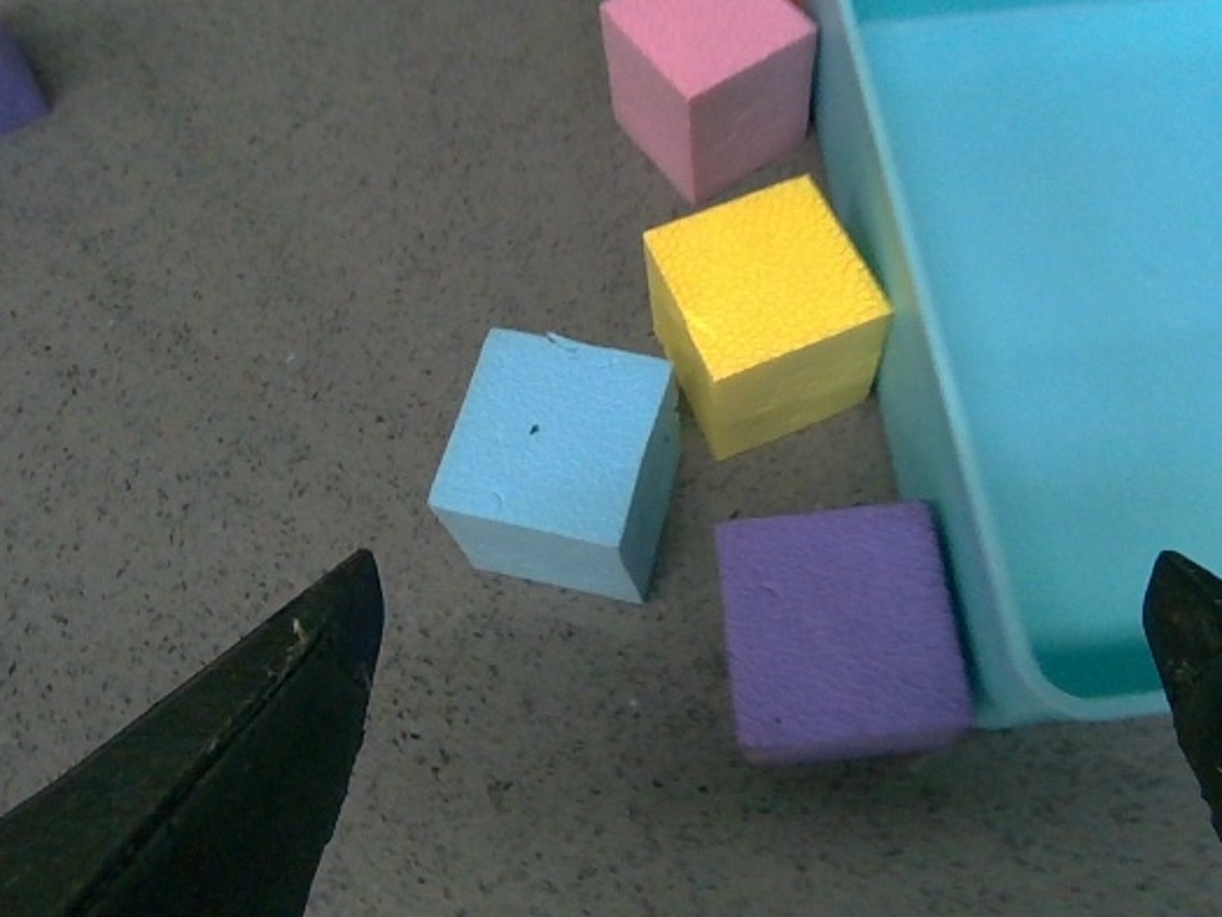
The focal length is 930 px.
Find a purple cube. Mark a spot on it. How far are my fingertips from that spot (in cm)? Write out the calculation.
Where the fingertips would meet: at (743, 577), depth ≈ 10.0 cm
Purple cube: at (843, 642), depth ≈ 23.0 cm
Ahead = object depth − fingertip depth = 23.0 − 10.0 = 13.0 cm
Right of the fingertips ≈ 3.5 cm
Down from the fingertips ≈ 4.6 cm
Straight-line distance = √(ahead² + right² + down²) = √(13.0² + 3.5² + 4.6²) = 14.2 cm
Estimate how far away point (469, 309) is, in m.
0.353
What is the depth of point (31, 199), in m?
0.390
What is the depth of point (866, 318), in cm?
27.1
